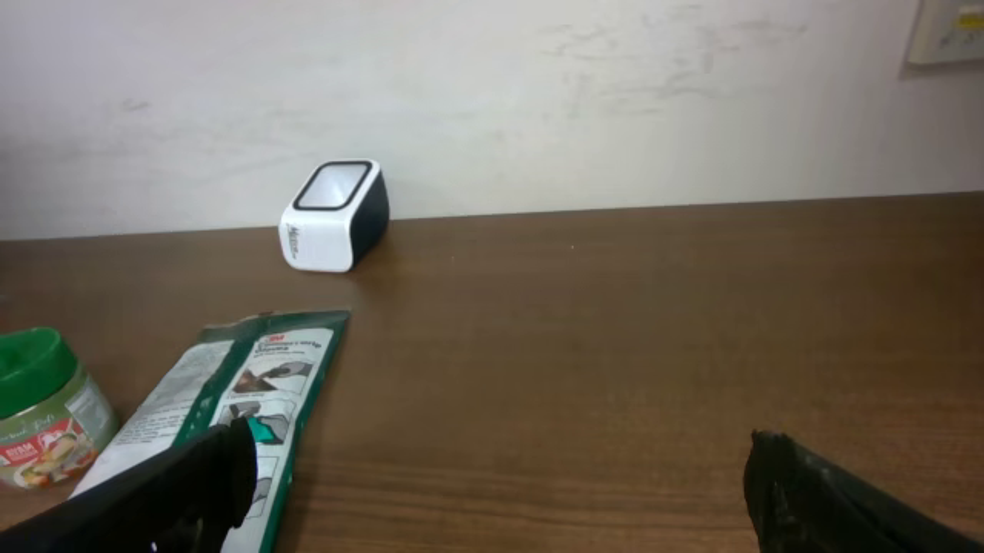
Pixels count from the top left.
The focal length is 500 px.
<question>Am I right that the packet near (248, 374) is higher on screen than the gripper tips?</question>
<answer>Yes.</answer>
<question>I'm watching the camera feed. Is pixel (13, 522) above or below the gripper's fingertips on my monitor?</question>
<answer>Pixel (13, 522) appears below the gripper's fingertips in the photo.</answer>
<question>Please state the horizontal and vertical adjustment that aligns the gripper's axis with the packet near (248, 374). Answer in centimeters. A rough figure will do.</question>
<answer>It's 18 cm left and 15 cm down.</answer>
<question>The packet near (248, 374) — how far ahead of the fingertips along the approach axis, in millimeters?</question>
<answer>The packet near (248, 374): 233 mm.</answer>
